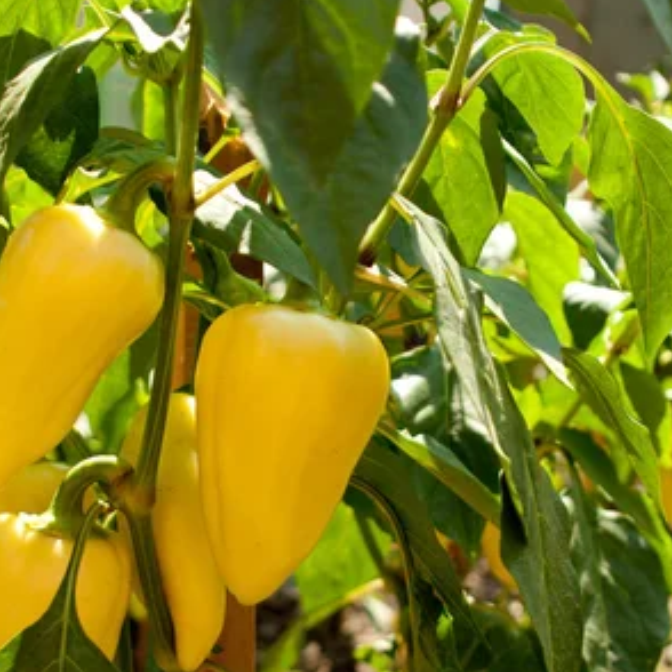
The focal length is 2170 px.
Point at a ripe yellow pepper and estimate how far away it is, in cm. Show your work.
Location: (280, 435)
Edge pixels: (245, 604), (307, 312)
Span in the image = √((307 − 245)² + (604 − 312)²) = 299 px
True span ≈ 9.9 cm
Distance = focal length × true span ÷ span in the image = 2170 × 9.9 ÷ 299 = 71.8 cm
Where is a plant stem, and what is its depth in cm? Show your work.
Location: (177, 261)
Edge pixels: (149, 600), (195, 10)
Span in the image = √((195 − 149)² + (600 − 10)²) = 592 px
True span ≈ 20.3 cm
Distance = focal length × true span ÷ span in the image = 2170 × 20.3 ÷ 592 = 74.4 cm
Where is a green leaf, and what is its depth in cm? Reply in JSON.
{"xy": [517, 462], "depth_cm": 72.3}
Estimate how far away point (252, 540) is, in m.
0.733
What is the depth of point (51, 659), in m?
0.768
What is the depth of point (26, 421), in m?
0.726
